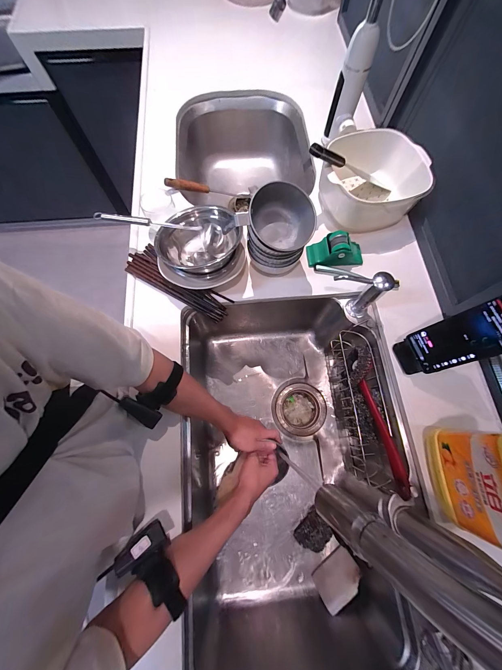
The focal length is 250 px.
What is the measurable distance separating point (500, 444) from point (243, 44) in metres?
1.434

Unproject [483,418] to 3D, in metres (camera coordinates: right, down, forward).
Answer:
(0.438, 0.156, 0.475)

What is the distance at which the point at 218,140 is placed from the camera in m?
0.876

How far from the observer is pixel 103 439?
35.0 cm

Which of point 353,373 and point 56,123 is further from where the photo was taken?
point 56,123

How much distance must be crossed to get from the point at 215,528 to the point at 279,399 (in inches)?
14.82

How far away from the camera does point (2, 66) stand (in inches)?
34.72

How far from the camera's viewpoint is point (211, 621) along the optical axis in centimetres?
51.4

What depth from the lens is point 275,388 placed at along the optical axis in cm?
71.9

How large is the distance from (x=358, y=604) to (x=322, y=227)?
2.724 feet

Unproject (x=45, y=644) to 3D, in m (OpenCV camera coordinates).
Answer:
(-0.175, 0.263, 0.216)

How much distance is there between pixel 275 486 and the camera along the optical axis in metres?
0.640

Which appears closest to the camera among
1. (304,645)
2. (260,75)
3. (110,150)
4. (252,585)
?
(304,645)

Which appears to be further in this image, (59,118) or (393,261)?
(59,118)

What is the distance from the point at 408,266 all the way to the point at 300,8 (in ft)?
3.309

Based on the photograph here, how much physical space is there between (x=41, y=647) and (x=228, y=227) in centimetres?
51.8

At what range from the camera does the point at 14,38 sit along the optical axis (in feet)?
2.719

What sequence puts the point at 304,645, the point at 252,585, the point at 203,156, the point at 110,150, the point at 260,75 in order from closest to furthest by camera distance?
1. the point at 304,645
2. the point at 252,585
3. the point at 203,156
4. the point at 260,75
5. the point at 110,150

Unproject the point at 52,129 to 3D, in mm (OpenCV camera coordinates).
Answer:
(-858, -891, 1089)

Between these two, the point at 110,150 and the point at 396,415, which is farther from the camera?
the point at 110,150

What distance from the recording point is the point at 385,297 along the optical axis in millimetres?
552

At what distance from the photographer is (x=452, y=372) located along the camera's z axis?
505mm

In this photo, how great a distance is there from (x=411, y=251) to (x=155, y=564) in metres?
0.769
